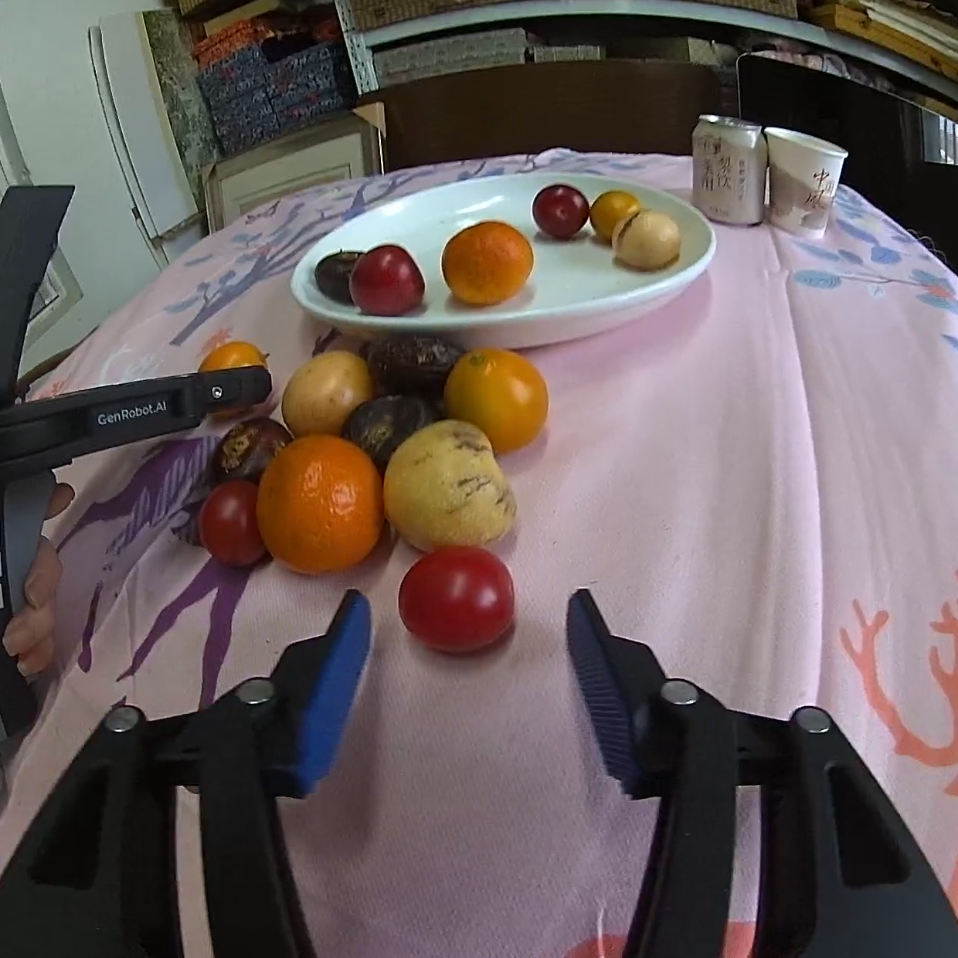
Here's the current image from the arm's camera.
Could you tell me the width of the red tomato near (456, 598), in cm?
3.2 centimetres

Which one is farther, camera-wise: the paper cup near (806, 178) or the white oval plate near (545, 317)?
The paper cup

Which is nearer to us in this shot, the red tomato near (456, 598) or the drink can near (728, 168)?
The red tomato

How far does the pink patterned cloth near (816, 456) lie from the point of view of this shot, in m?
0.149 metres

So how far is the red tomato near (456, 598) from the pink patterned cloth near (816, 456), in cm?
14.6 centimetres

